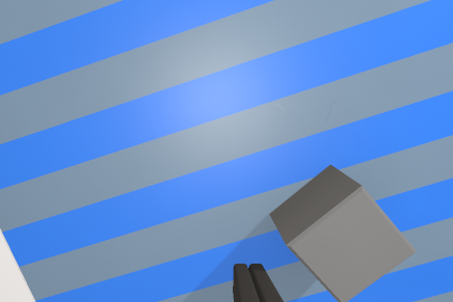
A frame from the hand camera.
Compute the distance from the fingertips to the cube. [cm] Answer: Roughly 4.8 centimeters.
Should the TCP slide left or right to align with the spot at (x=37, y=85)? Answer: Confirmed: left.
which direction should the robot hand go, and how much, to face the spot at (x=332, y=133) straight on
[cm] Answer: Needs 4.1 centimeters to the right and 6.4 centimeters up to point at the spot at (x=332, y=133).
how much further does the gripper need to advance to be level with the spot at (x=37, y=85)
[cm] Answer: Roughly 2.1 centimeters ahead of the tips.
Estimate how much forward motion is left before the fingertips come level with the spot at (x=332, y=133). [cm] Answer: 2.0 centimeters from the fingertips.
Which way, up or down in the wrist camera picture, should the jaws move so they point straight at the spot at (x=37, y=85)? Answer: Up, as the camera sees it.
